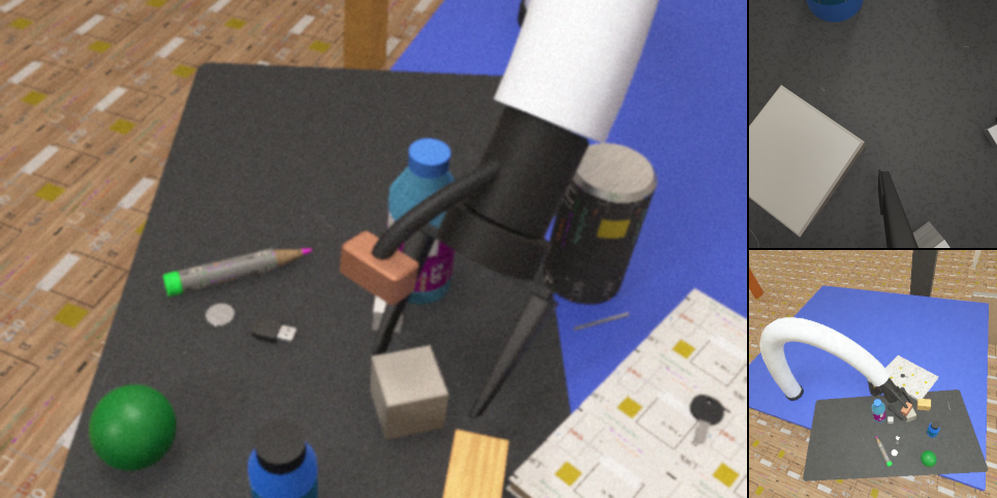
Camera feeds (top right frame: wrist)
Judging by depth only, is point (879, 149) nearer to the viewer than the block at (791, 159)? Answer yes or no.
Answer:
no
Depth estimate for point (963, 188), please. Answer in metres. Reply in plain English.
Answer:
The distance from the camera to point (963, 188) is 0.111 m.
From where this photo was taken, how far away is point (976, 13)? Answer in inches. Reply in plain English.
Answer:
Point (976, 13) appears at a camera distance of 5.1 in.
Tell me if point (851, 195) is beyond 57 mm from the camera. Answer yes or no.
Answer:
yes
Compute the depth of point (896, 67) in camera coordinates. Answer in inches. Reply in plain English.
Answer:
Point (896, 67) has a depth from the camera of 4.8 in.
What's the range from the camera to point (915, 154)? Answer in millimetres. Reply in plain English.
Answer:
The depth of point (915, 154) is 113 mm.
